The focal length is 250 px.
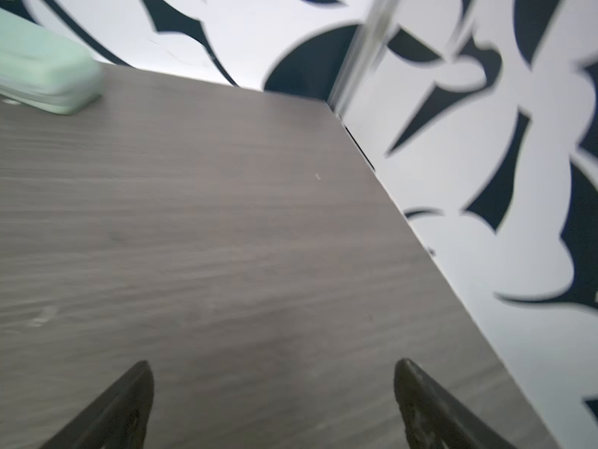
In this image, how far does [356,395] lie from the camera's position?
0.165 metres

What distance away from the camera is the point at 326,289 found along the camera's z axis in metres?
0.209

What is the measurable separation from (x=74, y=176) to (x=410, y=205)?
394 mm

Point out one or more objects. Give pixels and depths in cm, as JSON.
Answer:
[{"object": "green case", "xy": [17, 66], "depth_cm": 18.7}]

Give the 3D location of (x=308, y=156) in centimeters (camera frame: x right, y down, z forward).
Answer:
(1.1, -8.3, 32.8)

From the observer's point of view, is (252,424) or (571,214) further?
(571,214)

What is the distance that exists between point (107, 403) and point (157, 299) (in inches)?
3.81

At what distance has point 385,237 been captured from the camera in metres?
0.281

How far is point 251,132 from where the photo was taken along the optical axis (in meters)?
0.318

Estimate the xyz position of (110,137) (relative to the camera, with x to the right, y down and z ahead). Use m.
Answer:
(-0.180, -0.077, 0.225)

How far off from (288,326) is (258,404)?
48 mm

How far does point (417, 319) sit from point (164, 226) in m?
0.223

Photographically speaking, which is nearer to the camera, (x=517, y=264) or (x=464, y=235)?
(x=517, y=264)

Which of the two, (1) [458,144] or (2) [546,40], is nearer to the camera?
(2) [546,40]

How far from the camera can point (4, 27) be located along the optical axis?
0.199m

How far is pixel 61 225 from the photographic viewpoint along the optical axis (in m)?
0.160

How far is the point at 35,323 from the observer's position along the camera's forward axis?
4.90 inches

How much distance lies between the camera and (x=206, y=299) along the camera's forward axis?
16.7 centimetres
